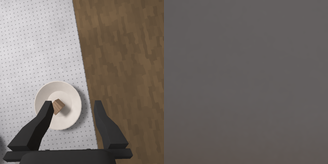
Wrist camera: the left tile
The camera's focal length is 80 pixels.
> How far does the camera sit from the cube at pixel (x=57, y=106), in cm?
26.8 cm.
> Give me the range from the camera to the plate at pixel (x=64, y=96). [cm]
Somewhere near 30.2 cm.
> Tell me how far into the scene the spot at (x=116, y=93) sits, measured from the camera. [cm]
Estimated at 120.4 cm.
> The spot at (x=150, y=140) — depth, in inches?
It's roughly 45.1 in from the lens.
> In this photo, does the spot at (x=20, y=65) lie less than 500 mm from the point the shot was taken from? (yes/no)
Yes.
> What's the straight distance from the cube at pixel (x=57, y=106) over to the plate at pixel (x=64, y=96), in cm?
It comes to 4.5 cm.
